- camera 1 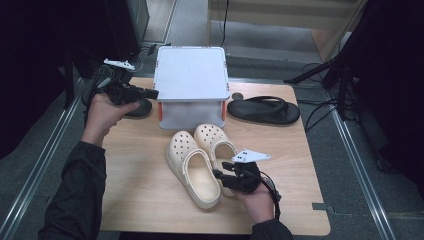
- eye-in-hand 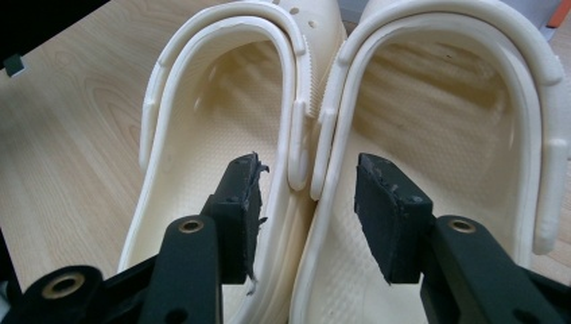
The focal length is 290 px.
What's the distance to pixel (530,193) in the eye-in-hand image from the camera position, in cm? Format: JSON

{"estimate_cm": 10.4}

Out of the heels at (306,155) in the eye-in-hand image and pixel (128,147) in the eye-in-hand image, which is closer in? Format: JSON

{"estimate": "heels at (306,155) in the eye-in-hand image"}

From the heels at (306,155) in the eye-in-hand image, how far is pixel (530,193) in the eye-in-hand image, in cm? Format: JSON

{"estimate_cm": 8.5}

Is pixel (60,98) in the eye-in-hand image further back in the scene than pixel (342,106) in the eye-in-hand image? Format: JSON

{"estimate": true}

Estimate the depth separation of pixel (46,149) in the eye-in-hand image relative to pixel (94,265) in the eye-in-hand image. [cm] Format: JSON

{"estimate_cm": 7.7}

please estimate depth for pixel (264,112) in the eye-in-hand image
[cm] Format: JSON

{"estimate_cm": 23.7}

